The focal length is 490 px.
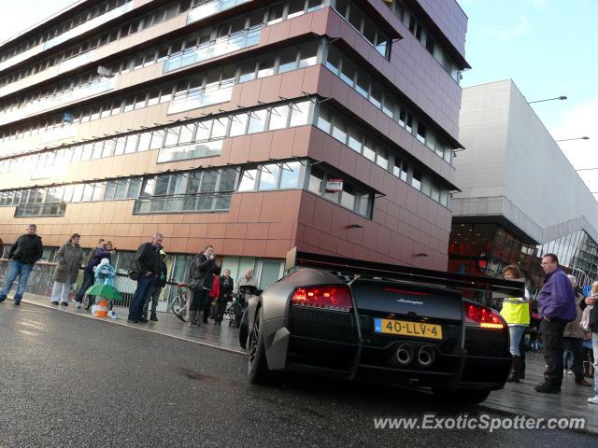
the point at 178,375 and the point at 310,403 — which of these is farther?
the point at 178,375

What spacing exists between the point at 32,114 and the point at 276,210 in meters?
26.6

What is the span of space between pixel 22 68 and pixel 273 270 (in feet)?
115

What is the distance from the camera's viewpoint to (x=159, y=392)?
3424 mm

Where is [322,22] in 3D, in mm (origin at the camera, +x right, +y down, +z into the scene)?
(1005, -8489, 20531)

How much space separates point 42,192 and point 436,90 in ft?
88.9

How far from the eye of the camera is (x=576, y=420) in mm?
3855

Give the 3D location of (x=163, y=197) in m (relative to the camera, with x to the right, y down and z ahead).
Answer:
(-7.01, -1.37, 25.09)

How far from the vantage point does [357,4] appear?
22.6 metres

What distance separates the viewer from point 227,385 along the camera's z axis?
156 inches

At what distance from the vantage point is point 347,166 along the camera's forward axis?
21406 mm

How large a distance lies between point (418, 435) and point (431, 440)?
0.33 ft

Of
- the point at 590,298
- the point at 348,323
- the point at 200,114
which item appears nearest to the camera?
the point at 348,323

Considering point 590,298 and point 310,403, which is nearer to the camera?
point 310,403

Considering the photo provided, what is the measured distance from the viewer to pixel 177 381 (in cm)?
391

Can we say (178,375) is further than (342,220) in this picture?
No

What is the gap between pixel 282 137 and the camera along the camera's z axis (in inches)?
808

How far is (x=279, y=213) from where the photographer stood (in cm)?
1961

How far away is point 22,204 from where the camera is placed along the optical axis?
3566 cm

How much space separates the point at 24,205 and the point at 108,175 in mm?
11167

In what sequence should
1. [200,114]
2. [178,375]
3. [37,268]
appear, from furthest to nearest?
[200,114] > [37,268] > [178,375]

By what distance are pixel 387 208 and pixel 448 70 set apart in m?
11.8

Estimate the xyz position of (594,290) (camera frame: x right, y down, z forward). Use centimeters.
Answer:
(351, 79, 579)
